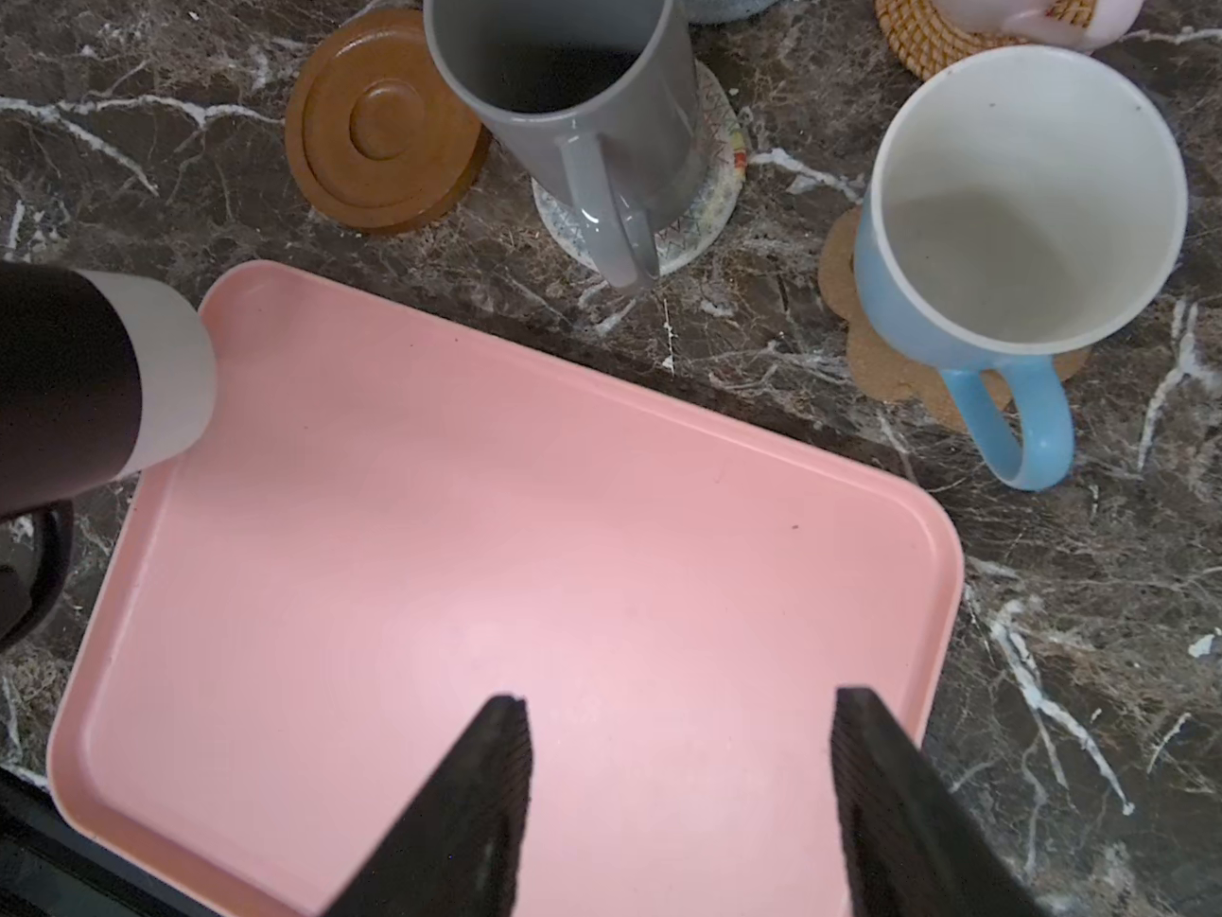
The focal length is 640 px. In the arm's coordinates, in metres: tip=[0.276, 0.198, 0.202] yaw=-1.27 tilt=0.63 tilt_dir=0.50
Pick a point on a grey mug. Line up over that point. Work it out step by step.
Grey mug: pixel (553, 11)
Going straight down, the gripper lands at: (746, 559)
Offset right in the picture ≈ -0.071 m
Offset up in the picture ≈ 0.203 m
Picture right, in the arm's axes = (cos(yaw), sin(yaw)) = (cos(-1.27), sin(-1.27)) = (0.296, -0.955)
Picture up, in the arm's axes = (-sin(yaw), cos(yaw)) = (0.955, 0.296)
Move = offset right × picture right + offset up × picture up = -0.071 × (0.296, -0.955) + 0.203 × (0.955, 0.296) = (0.173, 0.128) m
Goal = tip + move = (0.276, 0.198) + (0.173, 0.128) = (0.449, 0.326) m
Distance to move = √(0.173² + 0.128²) = 0.215 m
Lined up before moving (within 0.02 m)? 0.215 ≥ 0.02, so no
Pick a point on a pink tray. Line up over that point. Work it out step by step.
Pink tray: pixel (440, 520)
Going straight down, the gripper lands at: (746, 559)
Offset right in the picture ≈ -0.146 m
Offset up in the picture ≈ 0.013 m
Picture right, in the arm's axes = (cos(yaw), sin(yaw)) = (cos(-1.27), sin(-1.27)) = (0.296, -0.955)
Picture up, in the arm's axes = (-sin(yaw), cos(yaw)) = (0.955, 0.296)
Move = offset right × picture right + offset up × picture up = -0.146 × (0.296, -0.955) + 0.013 × (0.955, 0.296) = (-0.031, 0.143) m
Goal = tip + move = (0.276, 0.198) + (-0.031, 0.143) = (0.245, 0.341) m
Distance to move = √((-0.031)² + 0.143²) = 0.146 m
Lined up before moving (within 0.02 m)? 0.146 ≥ 0.02, so no
